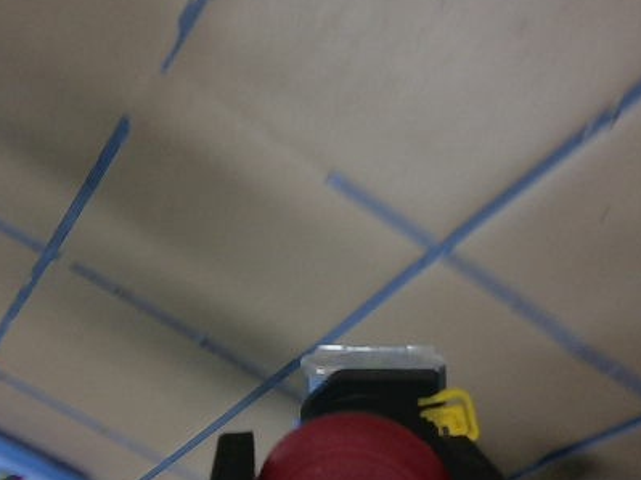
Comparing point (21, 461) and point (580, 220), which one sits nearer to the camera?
point (580, 220)

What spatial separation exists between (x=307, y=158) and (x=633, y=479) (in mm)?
456

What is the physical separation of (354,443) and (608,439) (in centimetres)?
61.6

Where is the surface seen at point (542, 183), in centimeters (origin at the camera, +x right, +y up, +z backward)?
(14.6, 3.7, -49.5)

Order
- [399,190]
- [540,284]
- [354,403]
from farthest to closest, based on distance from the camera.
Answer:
[540,284]
[399,190]
[354,403]

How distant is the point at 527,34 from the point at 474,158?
9.4 centimetres

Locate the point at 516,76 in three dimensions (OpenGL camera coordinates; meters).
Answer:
(0.116, 0.098, -0.441)

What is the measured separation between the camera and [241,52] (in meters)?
0.46

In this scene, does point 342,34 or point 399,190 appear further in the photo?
point 399,190

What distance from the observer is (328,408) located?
0.17m

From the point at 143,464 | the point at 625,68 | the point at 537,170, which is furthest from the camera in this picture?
the point at 143,464

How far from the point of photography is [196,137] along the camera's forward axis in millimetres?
521

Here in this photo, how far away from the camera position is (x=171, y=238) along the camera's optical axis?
601 millimetres

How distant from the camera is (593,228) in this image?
514 millimetres

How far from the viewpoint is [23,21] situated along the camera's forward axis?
477mm

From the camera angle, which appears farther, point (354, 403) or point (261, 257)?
point (261, 257)

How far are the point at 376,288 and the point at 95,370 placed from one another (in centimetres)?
33.8

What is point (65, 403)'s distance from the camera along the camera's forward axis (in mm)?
829

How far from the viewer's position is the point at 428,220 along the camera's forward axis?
536mm

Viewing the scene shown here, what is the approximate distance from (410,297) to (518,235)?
0.353 feet

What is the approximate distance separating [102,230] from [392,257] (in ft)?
0.79

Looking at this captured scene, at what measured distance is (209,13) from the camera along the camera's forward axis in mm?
448

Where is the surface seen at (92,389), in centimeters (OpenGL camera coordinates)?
(-24.3, -15.9, -79.3)
